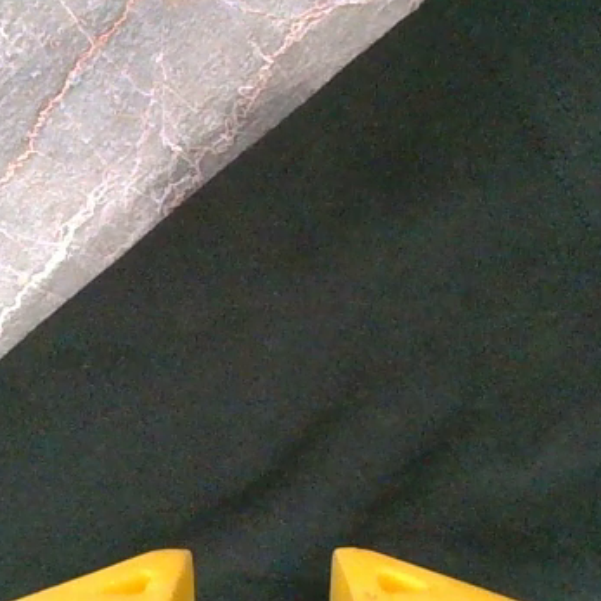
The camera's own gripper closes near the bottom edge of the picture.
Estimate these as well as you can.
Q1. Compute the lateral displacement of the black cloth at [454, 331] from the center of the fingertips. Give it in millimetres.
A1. Right 40 mm

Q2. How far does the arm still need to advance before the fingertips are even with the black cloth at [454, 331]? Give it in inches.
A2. 2.3 in

